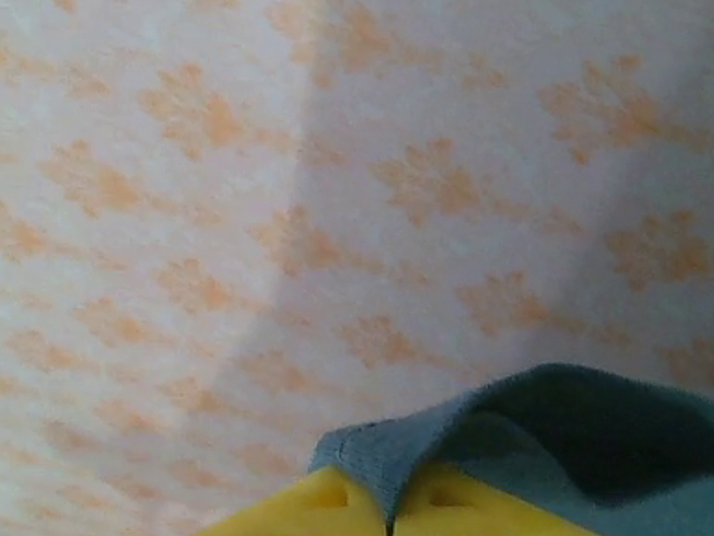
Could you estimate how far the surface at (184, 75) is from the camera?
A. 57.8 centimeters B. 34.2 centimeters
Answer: B. 34.2 centimeters
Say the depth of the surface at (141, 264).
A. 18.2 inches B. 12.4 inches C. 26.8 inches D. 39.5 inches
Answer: A. 18.2 inches
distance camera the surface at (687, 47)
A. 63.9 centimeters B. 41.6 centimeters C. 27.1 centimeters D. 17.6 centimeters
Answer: C. 27.1 centimeters
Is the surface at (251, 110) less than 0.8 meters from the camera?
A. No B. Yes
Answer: B. Yes
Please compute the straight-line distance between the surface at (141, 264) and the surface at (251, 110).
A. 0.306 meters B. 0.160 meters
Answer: B. 0.160 meters
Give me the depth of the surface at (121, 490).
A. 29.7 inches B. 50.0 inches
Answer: A. 29.7 inches
